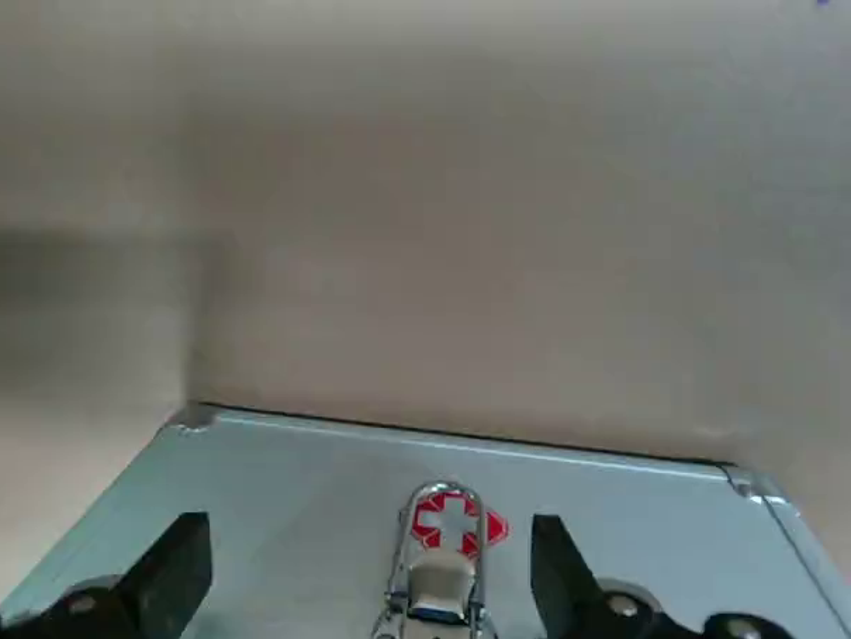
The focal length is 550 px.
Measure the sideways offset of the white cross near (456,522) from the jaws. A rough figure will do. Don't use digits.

twenty-five millimetres right

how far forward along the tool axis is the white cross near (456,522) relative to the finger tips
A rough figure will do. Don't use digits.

eighteen millimetres

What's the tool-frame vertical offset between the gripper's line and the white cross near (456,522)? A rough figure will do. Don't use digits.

eight millimetres down

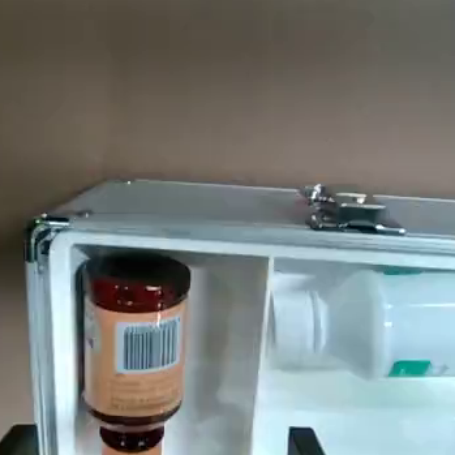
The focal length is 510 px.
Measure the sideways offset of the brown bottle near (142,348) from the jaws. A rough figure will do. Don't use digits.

twelve millimetres left

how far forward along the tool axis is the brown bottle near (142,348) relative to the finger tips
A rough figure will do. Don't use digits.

forty-six millimetres

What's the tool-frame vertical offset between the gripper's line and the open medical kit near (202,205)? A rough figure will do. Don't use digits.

seventy-three millimetres up

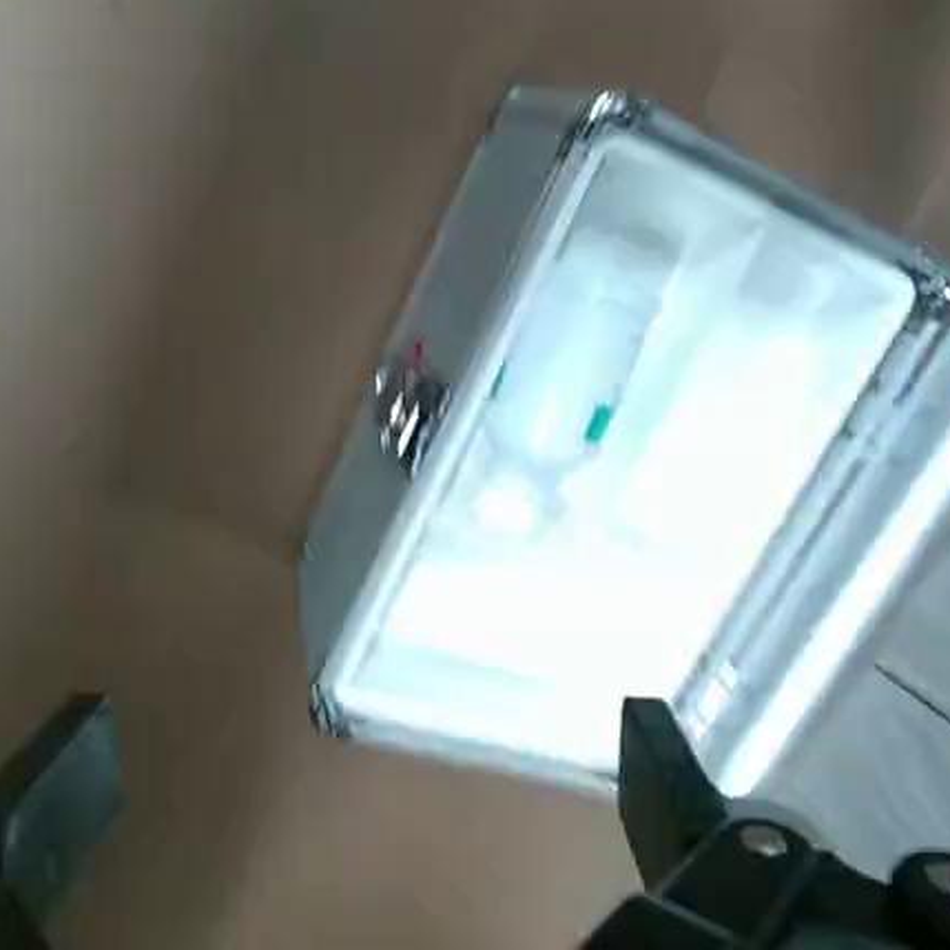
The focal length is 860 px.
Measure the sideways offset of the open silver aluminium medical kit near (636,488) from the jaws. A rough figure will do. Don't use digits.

eighty-six millimetres right

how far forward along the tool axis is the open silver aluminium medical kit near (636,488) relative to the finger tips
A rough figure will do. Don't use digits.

one hundred sixty-four millimetres

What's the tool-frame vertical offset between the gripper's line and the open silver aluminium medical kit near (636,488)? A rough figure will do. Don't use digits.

nine millimetres up

